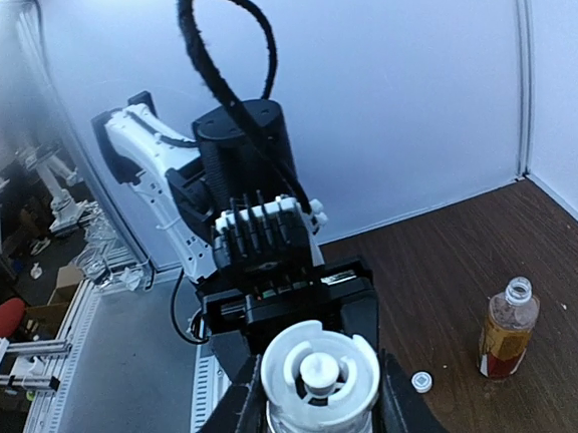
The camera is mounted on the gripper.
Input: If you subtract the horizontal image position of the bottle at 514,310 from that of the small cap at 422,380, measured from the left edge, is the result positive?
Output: no
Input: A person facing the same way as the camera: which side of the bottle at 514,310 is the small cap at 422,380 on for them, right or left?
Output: left
